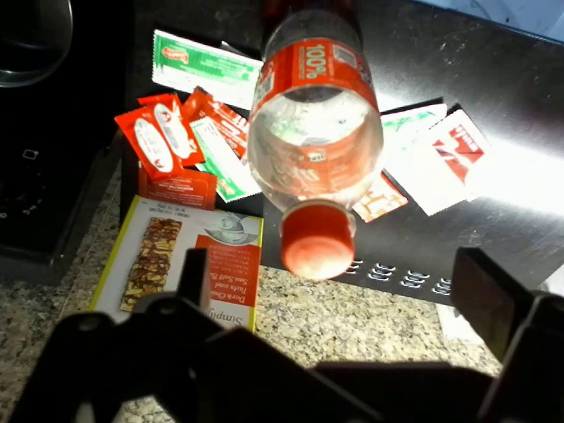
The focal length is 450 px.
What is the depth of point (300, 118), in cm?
23.8
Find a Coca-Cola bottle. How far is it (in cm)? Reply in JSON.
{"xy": [317, 141], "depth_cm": 23.4}
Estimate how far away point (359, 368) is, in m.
0.097
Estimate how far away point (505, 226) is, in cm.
45.5
